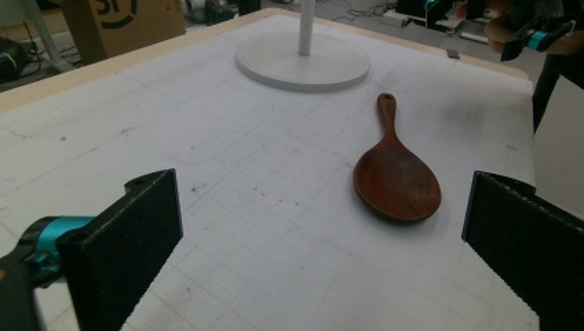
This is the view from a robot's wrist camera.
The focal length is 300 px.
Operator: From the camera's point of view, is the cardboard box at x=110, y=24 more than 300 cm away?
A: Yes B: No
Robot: B
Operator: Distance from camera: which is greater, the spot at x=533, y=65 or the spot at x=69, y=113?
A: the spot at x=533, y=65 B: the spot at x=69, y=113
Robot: A
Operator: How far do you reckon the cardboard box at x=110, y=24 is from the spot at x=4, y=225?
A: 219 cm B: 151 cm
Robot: B
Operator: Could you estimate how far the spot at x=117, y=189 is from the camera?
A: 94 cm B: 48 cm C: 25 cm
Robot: C
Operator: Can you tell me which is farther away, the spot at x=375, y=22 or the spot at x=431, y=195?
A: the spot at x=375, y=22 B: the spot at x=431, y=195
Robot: A
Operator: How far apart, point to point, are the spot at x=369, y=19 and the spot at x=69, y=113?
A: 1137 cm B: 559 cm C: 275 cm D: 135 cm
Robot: C
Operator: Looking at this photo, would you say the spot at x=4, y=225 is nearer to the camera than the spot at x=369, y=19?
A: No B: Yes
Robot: B
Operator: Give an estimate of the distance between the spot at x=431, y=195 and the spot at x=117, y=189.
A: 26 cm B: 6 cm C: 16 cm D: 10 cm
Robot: A
